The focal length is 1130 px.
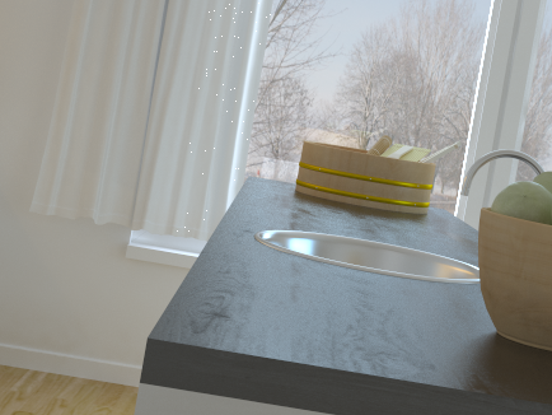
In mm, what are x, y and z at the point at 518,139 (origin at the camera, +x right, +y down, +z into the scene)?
(973, -272, 4473)

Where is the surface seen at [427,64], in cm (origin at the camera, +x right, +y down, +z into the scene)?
(61, -57, 447)

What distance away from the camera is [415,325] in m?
1.29

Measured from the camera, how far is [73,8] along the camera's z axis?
4.31 meters

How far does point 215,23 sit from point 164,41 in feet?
0.67

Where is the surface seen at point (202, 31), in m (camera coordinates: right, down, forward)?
(-0.28, -0.67, 4.29)

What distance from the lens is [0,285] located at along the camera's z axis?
4470mm

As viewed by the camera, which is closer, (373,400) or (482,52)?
(373,400)

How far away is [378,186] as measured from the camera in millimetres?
2958

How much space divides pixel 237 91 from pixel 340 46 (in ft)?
1.56

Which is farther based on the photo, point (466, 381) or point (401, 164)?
point (401, 164)

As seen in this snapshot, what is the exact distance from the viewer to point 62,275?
4.46 m

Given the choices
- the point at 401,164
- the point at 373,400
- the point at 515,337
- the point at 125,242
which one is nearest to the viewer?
the point at 373,400

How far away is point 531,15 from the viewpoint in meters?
4.41

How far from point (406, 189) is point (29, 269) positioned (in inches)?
78.3

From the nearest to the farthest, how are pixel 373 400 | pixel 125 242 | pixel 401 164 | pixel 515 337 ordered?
1. pixel 373 400
2. pixel 515 337
3. pixel 401 164
4. pixel 125 242

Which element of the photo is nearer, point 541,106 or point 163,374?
point 163,374

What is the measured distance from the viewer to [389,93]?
4.48 m

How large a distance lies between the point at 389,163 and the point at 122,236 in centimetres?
175

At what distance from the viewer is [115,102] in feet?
14.1

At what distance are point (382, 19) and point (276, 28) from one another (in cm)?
42

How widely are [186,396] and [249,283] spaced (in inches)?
15.6

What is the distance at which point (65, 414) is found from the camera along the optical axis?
13.1ft
